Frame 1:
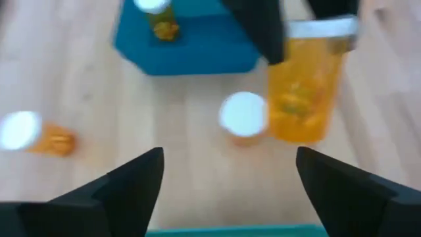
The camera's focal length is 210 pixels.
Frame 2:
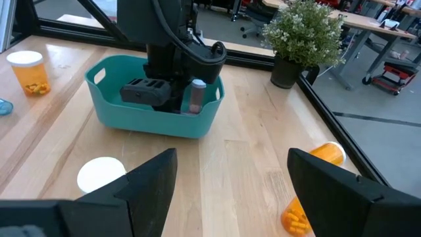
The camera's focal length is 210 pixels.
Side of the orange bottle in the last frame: right.
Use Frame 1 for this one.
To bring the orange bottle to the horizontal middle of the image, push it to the left.
